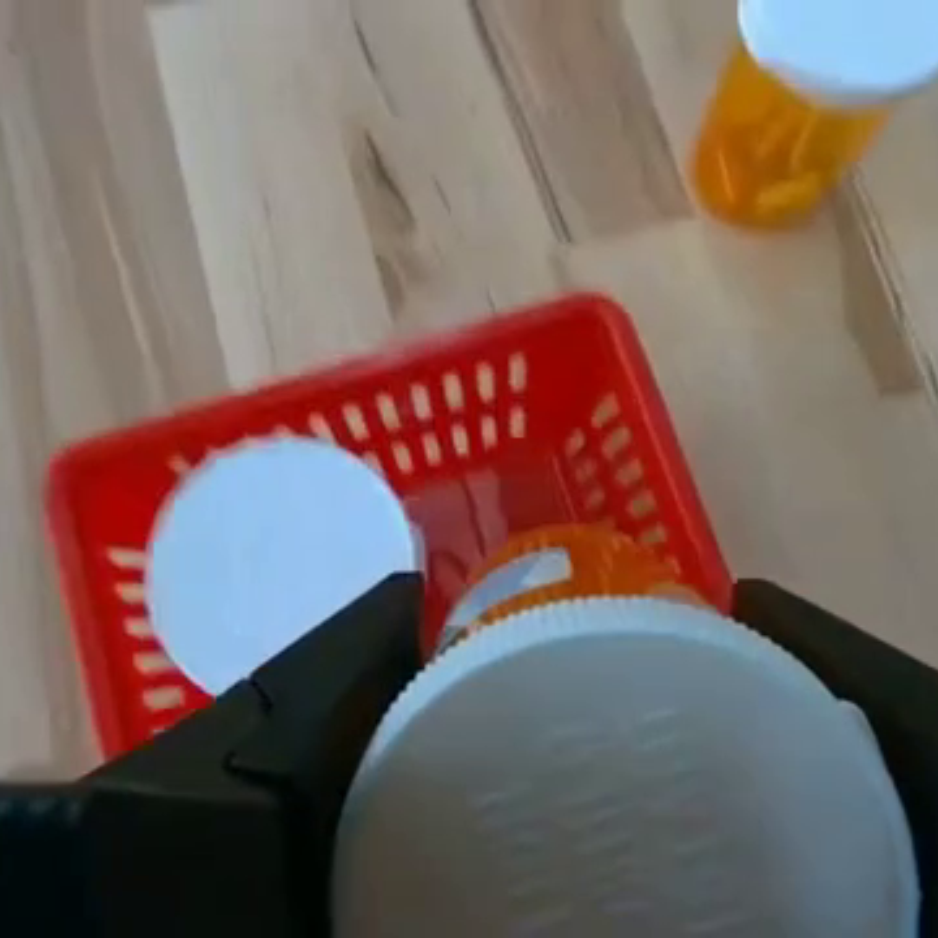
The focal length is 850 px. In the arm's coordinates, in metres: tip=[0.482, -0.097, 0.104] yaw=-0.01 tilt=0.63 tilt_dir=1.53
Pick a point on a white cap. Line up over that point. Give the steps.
White cap: at (621, 782)
Going straight down, the gripper lands at: (591, 624)
Error right in the picture ~ -0.003 m
Error up in the picture ~ -0.016 m
Picture right, in the arm's axes = (cos(yaw), sin(yaw)) = (cos(-0.01), sin(-0.01)) = (1.000, -0.010)
Picture up, in the arm's axes = (-sin(yaw), cos(yaw)) = (0.010, 1.000)
Move = error right * picture right + error up * picture up = -0.003 * (1.000, -0.010) + (-0.016) * (0.010, 1.000) = (-0.003, -0.016) m
New position = tip + move = (0.482, -0.097) + (-0.003, -0.016) = (0.479, -0.113) m
Length of the move = sqrt((-0.003)**2 + (-0.016)**2) = 0.016 m
Lined up to begin with (within 0.02 m)? 0.016 < 0.02, so yes
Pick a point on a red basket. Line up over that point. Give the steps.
Red basket: at (504, 418)
Going straight down, the gripper lands at: (591, 624)
Error right in the picture ~ -0.012 m
Error up in the picture ~ 0.055 m
Picture right, in the arm's axes = (cos(yaw), sin(yaw)) = (cos(-0.01), sin(-0.01)) = (1.000, -0.010)
Picture up, in the arm's axes = (-sin(yaw), cos(yaw)) = (0.010, 1.000)
Move = error right * picture right + error up * picture up = -0.012 * (1.000, -0.010) + 0.055 * (0.010, 1.000) = (-0.011, 0.055) m
New position = tip + move = (0.482, -0.097) + (-0.011, 0.055) = (0.471, -0.042) m
Length of the move = sqrt((-0.011)**2 + 0.055**2) = 0.056 m
Lined up to begin with (within 0.02 m)? 0.056 >= 0.02, so no
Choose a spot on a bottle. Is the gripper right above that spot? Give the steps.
Bottle: at (835, 56)
Going straight down, the gripper lands at: (591, 624)
Error right in the picture ~ 0.056 m
Error up in the picture ~ 0.119 m
Picture right, in the arm's axes = (cos(yaw), sin(yaw)) = (cos(-0.01), sin(-0.01)) = (1.000, -0.010)
Picture up, in the arm's axes = (-sin(yaw), cos(yaw)) = (0.010, 1.000)
Move = error right * picture right + error up * picture up = 0.056 * (1.000, -0.010) + 0.119 * (0.010, 1.000) = (0.057, 0.118) m
New position = tip + move = (0.482, -0.097) + (0.057, 0.118) = (0.539, 0.021) m
Length of the move = sqrt(0.057**2 + 0.118**2) = 0.131 m
Lined up (within 0.02 m)? 0.131 >= 0.02, so no
